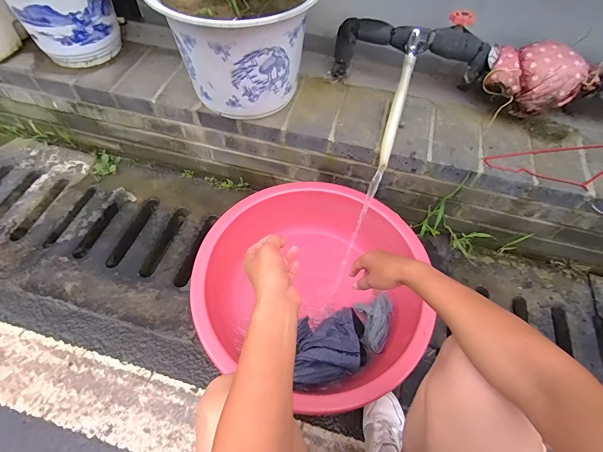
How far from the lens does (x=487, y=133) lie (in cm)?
85.6

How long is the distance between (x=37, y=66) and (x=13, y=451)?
953 millimetres

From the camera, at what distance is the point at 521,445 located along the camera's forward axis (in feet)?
1.22

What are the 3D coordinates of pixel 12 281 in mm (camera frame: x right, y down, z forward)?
(-748, 144, 879)

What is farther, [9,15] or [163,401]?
[9,15]

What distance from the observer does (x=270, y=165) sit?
983 millimetres

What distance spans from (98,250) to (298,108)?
670 mm

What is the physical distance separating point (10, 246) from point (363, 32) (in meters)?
1.09

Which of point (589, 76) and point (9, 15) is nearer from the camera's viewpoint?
point (589, 76)

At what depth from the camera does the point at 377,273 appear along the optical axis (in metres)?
0.53

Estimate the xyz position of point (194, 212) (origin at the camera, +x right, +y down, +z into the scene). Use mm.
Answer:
(-324, -41, 1035)

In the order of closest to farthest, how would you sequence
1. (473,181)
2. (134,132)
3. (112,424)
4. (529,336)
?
(529,336), (112,424), (473,181), (134,132)

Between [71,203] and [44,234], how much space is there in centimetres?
11.7

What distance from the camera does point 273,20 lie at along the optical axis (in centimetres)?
62.0

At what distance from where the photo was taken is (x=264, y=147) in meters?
0.93

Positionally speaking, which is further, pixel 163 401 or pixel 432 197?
pixel 432 197

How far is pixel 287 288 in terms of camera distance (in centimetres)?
39.7

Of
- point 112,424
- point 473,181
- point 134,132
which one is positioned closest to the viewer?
point 112,424

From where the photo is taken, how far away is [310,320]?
0.81 m

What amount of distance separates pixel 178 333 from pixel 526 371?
721 mm

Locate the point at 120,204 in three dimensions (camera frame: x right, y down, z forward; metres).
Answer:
(-0.552, -0.067, 1.038)

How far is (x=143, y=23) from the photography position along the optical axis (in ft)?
3.51

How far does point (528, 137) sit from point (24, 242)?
1.38 metres
